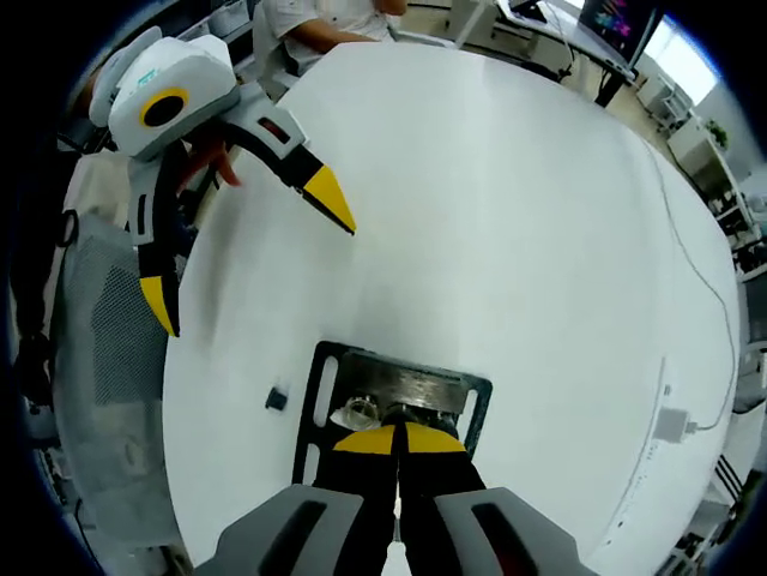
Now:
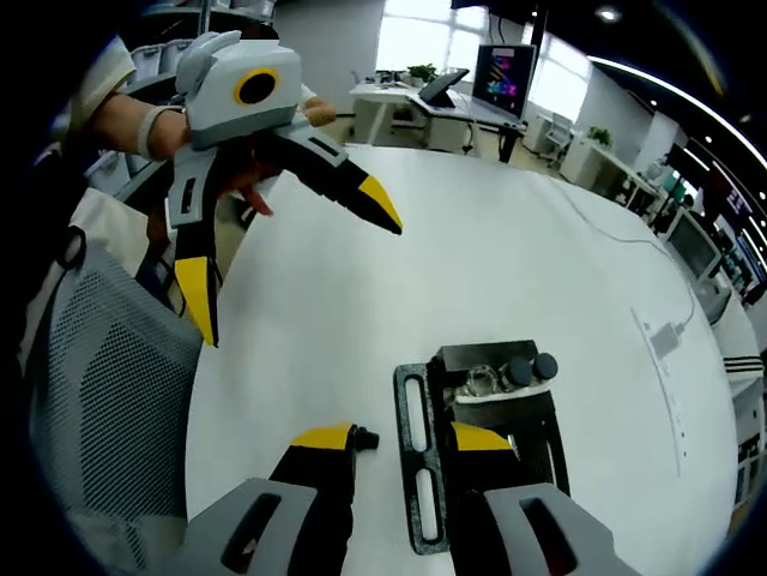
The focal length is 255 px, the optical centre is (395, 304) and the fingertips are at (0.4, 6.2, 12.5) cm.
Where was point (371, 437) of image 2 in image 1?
[280, 398]
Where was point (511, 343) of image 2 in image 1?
[445, 378]
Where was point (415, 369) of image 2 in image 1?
[339, 350]
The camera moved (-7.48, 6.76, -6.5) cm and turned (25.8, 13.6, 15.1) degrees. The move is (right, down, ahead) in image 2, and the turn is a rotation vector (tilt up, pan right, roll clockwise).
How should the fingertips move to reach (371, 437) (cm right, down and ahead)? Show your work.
In image 1: (280, 398)
Lens distortion: too large to triangulate
Estimated depth ≈ 15.7 cm
Right of the camera ≈ -1.7 cm
Down from the camera ≈ 9.1 cm
From the fingertips = (right, down, depth) − fingertips = (-1.7, 9.1, 15.7) − (0.4, 6.2, 12.5) = (-2.1, 2.9, 3.2) cm
Between the fingers? no
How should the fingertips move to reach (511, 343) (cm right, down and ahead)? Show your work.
In image 1: (445, 378)
Lens distortion: small
Without the rotation = (445, 378) rotated by (-25.8, -13.6, -15.1) degrees = (428, 514)
Disparity in y = 514 − 343 = 171 px
Pixels from centre = 514 − 304 = 210 px
Depth = (focal length × move down − pixels from centre × move ahead) ÷ disparity = (255 × 6.76 − 210 × (-6.5)) ÷ 171 = (1723.8 − (-1365)) ÷ 171 = 3088.8 ÷ 171 = 18.1 cm
Right of the camera ≈ 8.9 cm
Down from the camera ≈ 3.0 cm
From the fingertips = (right, down, depth) − fingertips = (8.9, 3.0, 18.1) − (0.4, 6.2, 12.5) = (8.5, -3.2, 5.6) cm
Between the fingers? no
